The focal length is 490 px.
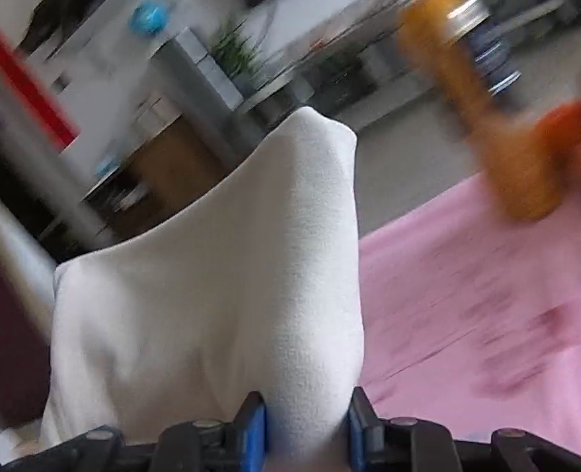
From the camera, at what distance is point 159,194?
2538mm

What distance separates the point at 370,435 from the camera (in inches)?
3.73

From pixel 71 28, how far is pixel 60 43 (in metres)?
0.114

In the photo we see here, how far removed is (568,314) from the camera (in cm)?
37.3

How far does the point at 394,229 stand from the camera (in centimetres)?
68.1

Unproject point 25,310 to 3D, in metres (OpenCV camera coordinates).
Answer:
(-0.418, 0.108, 0.689)

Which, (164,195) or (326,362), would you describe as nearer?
(326,362)

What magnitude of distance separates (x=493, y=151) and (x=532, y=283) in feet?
0.461

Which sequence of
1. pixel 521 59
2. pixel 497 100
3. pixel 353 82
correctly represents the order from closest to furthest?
1. pixel 497 100
2. pixel 521 59
3. pixel 353 82

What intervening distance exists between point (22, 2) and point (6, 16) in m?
0.161

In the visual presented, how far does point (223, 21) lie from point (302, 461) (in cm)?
258.0

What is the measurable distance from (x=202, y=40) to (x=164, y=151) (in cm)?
61.4

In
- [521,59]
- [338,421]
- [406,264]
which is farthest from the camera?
[521,59]

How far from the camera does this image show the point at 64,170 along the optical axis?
3097 mm

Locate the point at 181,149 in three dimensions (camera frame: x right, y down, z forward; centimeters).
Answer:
(-54.4, -43.6, 240.5)

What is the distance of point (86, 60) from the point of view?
2585mm

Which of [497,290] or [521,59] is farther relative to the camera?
[521,59]

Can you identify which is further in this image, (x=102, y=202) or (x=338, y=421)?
(x=102, y=202)

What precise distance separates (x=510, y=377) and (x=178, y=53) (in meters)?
2.329

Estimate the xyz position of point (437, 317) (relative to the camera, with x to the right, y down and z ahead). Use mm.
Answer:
(150, 82, 481)

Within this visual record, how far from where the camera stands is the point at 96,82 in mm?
2655

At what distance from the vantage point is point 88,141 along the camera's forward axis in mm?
2860

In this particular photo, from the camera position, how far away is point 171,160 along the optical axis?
243.9cm
